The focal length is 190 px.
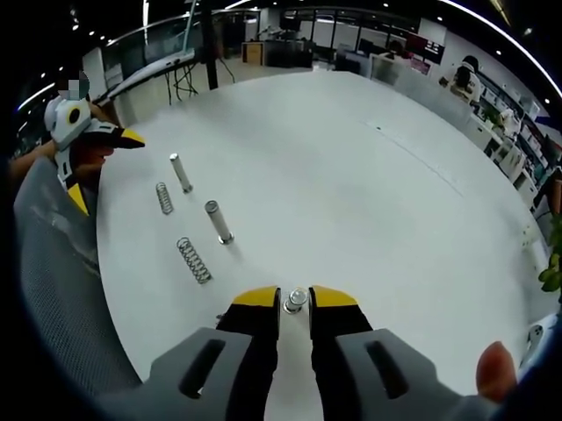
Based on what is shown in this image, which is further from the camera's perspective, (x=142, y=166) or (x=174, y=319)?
(x=142, y=166)

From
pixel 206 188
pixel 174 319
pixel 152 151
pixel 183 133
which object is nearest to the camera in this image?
pixel 174 319

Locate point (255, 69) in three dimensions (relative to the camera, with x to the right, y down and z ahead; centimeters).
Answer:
(-78.0, -325.2, 348.6)

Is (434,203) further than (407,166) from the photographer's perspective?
No

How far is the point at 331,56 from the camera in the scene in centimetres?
355.1

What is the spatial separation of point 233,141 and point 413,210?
0.311m

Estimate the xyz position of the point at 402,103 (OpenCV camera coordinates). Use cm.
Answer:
(46.7, -42.5, 57.6)

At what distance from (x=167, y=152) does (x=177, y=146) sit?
0.078 feet

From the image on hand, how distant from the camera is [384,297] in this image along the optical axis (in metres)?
0.156

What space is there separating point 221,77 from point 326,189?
367.2 cm

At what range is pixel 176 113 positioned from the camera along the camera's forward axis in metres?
0.393

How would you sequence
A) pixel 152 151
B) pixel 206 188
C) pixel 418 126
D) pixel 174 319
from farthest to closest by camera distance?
pixel 418 126, pixel 152 151, pixel 206 188, pixel 174 319

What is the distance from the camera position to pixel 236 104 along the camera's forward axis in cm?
40.9

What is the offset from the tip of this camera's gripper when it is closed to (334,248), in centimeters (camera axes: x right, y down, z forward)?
(4.4, -1.8, 6.4)

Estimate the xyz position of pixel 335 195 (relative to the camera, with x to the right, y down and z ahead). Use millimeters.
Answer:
(61, -16, 236)

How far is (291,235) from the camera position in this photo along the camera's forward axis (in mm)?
197

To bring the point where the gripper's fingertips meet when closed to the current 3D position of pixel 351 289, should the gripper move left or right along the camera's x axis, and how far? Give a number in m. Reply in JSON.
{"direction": "right", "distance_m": 0.057}

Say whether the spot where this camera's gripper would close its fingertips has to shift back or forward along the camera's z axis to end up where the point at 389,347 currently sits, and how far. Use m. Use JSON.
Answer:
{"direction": "back", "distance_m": 0.081}

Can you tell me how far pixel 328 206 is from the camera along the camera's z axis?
224mm

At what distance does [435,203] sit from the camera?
0.792ft

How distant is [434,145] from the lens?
1.244 feet

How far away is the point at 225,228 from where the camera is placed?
0.563 feet

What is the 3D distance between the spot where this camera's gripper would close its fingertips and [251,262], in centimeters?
6.5

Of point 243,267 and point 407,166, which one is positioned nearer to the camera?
point 243,267

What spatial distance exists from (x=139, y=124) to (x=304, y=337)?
0.623 meters

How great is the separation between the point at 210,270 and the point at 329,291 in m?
0.123

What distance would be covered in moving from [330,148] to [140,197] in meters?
0.319
